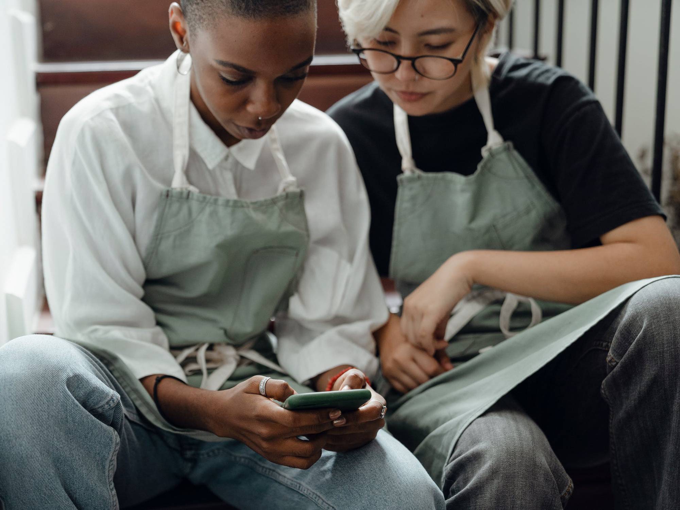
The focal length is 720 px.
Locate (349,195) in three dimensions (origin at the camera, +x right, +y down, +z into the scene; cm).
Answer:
(2, -10, 123)

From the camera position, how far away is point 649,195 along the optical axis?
1.13m

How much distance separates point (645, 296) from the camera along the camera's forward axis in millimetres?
974

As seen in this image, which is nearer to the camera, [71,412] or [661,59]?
[71,412]

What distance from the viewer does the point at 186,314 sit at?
3.69 feet

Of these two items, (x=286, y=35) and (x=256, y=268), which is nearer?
(x=286, y=35)

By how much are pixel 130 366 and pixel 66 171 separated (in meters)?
0.29

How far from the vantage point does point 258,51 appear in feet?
3.02

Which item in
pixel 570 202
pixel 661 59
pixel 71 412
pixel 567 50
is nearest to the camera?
pixel 71 412

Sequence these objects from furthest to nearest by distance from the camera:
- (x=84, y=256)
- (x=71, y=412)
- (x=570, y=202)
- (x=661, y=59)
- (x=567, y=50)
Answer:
(x=567, y=50)
(x=661, y=59)
(x=570, y=202)
(x=84, y=256)
(x=71, y=412)

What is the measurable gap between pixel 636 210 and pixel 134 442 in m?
0.82

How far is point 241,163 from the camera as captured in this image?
1129 millimetres

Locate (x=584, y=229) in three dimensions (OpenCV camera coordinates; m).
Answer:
(0.39, -0.04, 1.16)

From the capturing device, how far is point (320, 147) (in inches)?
46.9

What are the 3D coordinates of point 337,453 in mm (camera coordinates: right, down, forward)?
(-3, 264, 957)

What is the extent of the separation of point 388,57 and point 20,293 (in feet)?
2.54

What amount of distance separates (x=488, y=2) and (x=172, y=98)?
51 centimetres

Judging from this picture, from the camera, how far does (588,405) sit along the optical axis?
109cm

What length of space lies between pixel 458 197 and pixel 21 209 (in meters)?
0.88

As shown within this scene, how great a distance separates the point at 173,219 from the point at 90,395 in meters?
0.31

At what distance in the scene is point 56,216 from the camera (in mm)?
1021

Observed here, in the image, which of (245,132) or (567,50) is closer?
(245,132)

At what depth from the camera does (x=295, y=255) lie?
1162mm
